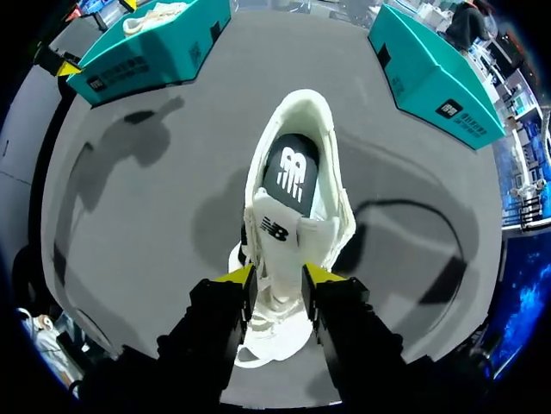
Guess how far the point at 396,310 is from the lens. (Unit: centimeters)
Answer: Around 21.4 cm.
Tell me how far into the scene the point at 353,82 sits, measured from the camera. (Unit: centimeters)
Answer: I'd say 28.0 cm.
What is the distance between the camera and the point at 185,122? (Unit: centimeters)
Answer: Approximately 24.8 cm.
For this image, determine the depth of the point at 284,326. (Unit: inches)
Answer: 5.9 in.
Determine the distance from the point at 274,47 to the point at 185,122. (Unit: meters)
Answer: Roughly 0.242 m in a straight line.
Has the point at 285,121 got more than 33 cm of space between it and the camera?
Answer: No.
